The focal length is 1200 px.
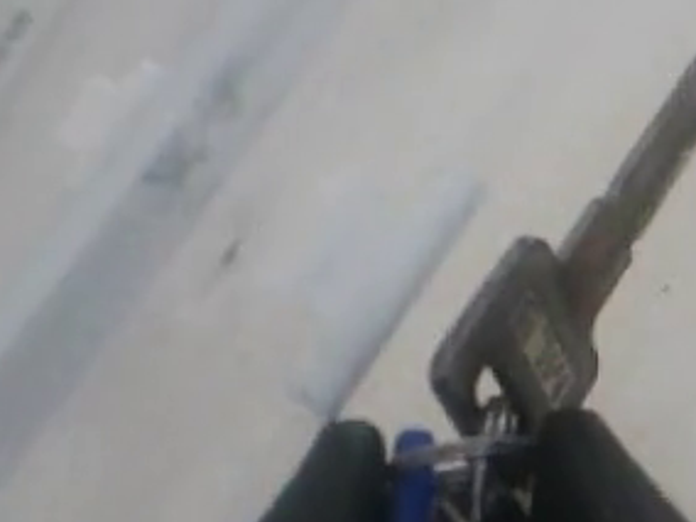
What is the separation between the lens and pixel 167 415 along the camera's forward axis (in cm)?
25.1

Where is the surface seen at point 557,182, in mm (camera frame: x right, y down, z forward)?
(42, -16, 239)

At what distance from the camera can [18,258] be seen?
281 millimetres

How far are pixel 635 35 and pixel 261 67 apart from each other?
0.279 feet

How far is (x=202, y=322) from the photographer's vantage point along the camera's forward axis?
0.256m

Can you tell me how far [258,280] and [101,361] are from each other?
3.8 cm

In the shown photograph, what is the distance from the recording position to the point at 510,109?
0.250m

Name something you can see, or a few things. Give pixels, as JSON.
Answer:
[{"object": "keys", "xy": [533, 332]}]

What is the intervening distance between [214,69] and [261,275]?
0.055m

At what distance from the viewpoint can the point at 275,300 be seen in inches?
9.93

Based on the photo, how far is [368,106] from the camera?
0.262 m

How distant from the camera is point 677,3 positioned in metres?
0.244

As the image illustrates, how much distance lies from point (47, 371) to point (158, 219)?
1.57 inches

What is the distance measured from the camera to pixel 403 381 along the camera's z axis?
235 millimetres

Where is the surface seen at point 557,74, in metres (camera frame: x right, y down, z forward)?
(0.044, -0.039, 0.249)
